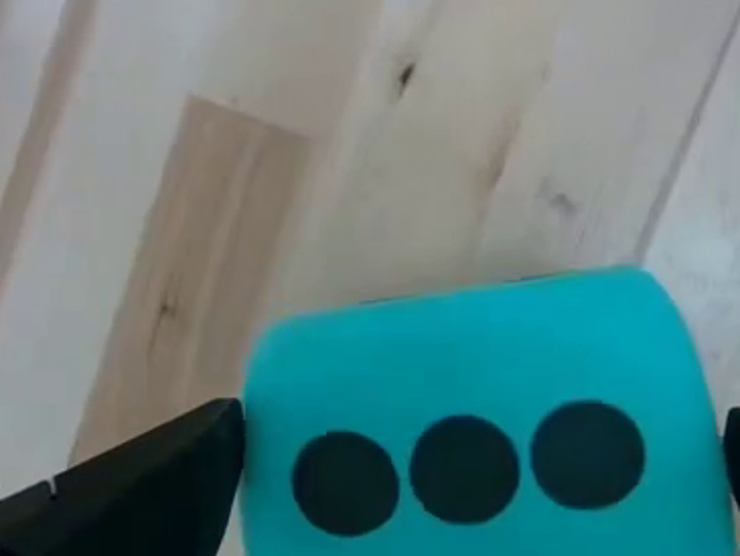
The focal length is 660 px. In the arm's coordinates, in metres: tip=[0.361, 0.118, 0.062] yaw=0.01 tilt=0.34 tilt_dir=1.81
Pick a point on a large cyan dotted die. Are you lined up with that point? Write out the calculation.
Large cyan dotted die: pixel (489, 534)
Spot straight below the gripper: (487, 429)
Gap right in the image: about 0.000 m
Gap up in the image: about -0.015 m
Image right, in the arm's axes = (cos(yaw), sin(yaw)) = (cos(0.01), sin(0.01)) = (1.000, 0.010)
Image up, in the arm's axes = (-sin(yaw), cos(yaw)) = (-0.010, 1.000)
Move = gap right * image right + gap up * image up = 0.000 * (1.000, 0.010) + (-0.015) * (-0.010, 1.000) = (0.000, -0.015) m
Goal = tip + move = (0.361, 0.118) + (0.000, -0.015) = (0.361, 0.103) m
Length of the move = sqrt(0.000^2 + (-0.015)^2) = 0.015 m
Lined up (within 0.02 m)? 0.015 < 0.02, so yes
